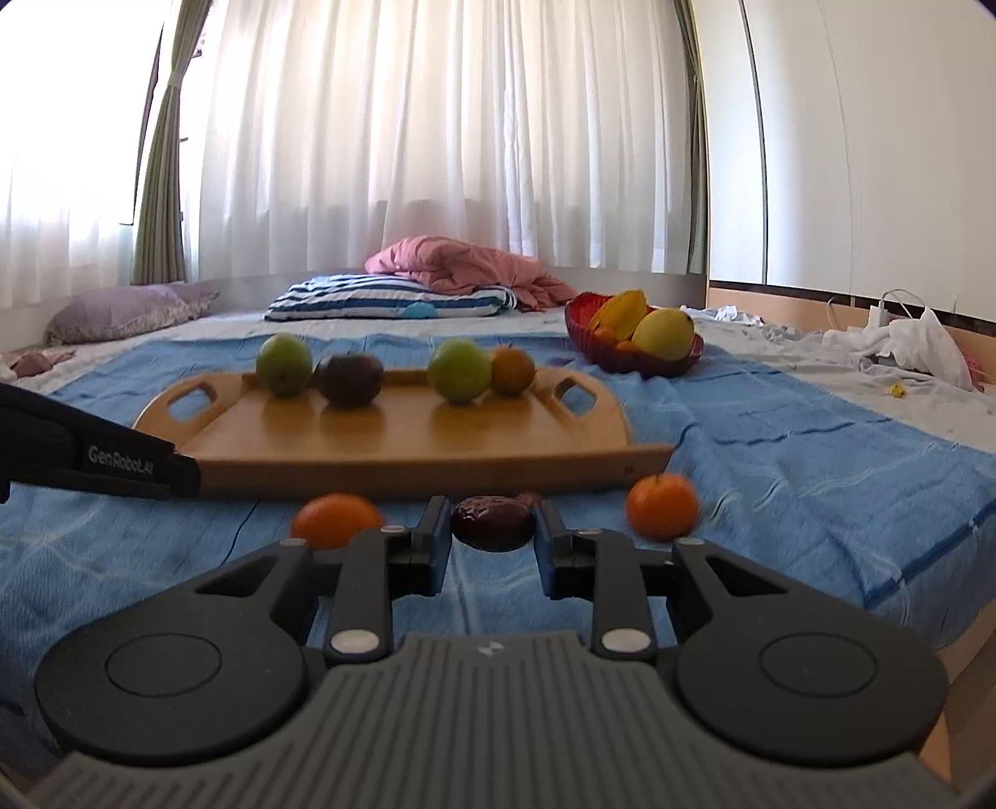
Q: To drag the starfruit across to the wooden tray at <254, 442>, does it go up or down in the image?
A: down
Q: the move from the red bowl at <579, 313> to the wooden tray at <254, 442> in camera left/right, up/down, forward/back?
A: left 312mm, then down 164mm, then back 397mm
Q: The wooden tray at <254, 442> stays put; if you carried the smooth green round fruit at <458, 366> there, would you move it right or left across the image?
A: left
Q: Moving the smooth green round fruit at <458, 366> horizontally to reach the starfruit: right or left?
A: right
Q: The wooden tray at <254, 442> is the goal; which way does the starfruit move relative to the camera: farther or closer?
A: closer
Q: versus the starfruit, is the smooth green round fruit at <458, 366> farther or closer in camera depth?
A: closer
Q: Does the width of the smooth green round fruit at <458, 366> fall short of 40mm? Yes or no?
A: no
